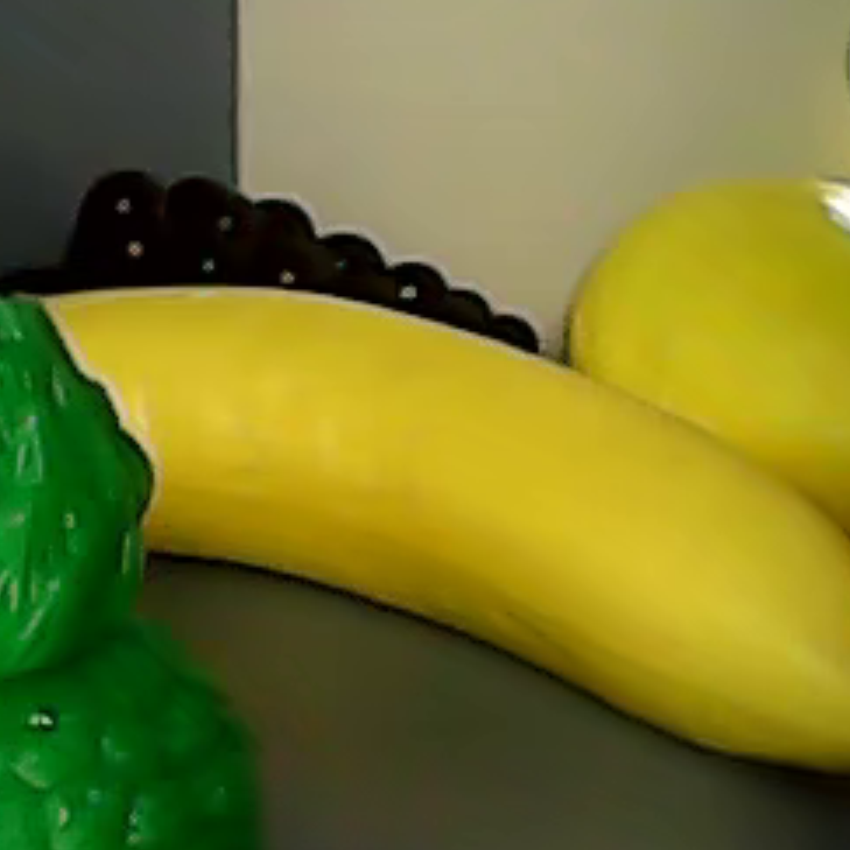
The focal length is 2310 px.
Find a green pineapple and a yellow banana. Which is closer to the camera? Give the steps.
Green pineapple: at (22, 792), depth ≈ 17.5 cm
Yellow banana: at (418, 466), depth ≈ 28.0 cm
Depths: 17.5 < 28.0
Closer: green pineapple
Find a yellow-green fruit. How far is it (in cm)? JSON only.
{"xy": [823, 327], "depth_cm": 29.2}
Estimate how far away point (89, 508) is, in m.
0.170
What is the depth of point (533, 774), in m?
0.260
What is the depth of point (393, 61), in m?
0.373
